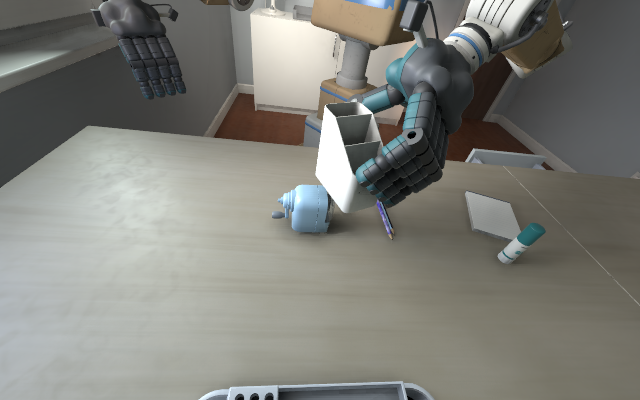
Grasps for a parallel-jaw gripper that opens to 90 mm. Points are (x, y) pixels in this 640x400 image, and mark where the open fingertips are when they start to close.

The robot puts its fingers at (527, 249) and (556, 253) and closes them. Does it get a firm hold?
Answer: No

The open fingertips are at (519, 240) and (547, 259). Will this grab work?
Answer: No

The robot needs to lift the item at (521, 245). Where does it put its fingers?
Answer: [[513, 230], [540, 248]]

